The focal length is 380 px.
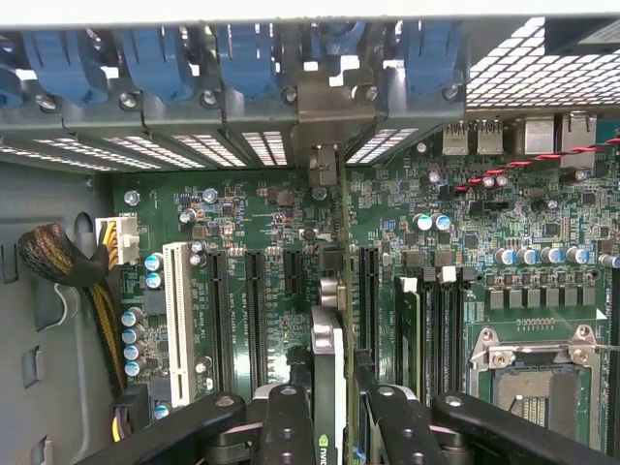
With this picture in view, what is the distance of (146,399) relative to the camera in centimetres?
20.6

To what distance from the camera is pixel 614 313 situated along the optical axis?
0.214 metres

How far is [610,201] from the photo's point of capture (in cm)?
21.0

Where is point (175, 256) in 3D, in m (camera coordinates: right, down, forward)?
(-0.067, 0.010, 0.192)

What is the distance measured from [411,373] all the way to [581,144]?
0.468 ft

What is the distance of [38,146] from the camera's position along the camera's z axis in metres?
0.117

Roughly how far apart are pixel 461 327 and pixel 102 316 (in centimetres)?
18.9

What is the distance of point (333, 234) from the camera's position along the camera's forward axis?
0.206 metres

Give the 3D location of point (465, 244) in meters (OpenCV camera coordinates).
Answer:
(0.086, 0.004, 0.208)

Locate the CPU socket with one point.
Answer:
(528, 383)

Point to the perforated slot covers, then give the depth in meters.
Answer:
[204,147], 0.134 meters

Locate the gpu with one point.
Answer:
(328, 359)

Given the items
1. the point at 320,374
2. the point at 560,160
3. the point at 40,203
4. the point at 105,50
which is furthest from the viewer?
the point at 560,160

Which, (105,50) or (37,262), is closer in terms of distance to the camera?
(105,50)

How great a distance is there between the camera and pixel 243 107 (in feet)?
0.312

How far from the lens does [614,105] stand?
0.557ft

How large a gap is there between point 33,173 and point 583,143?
0.796 ft

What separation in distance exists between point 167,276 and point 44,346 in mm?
58

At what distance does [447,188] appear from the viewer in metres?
0.197

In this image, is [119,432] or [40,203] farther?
[119,432]
